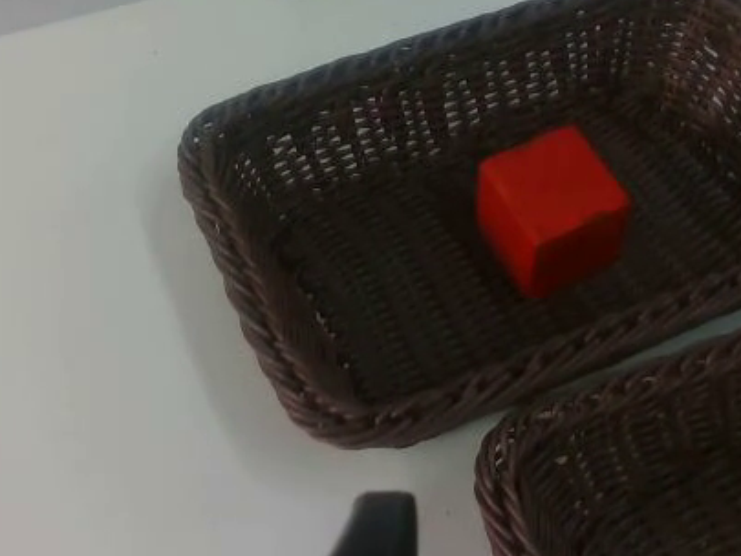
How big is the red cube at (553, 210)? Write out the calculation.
True size ~ 6.8 cm
Endpoints: (521, 146), (587, 276)
Apparent size = sqrt((587 - 521)**2 + (276 - 146)**2) = 146 px
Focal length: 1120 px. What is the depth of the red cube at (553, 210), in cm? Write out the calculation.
Distance from the camera = focal length * true size / apparent size = 1120 * 6.8 / 146 = 52.2 cm
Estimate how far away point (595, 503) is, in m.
0.457
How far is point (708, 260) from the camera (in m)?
0.535
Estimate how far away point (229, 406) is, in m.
0.504
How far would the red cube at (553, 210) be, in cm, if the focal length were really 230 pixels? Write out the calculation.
Distance from the camera = focal length * true size / apparent size = 230 * 6.8 / 146 = 10.7 cm
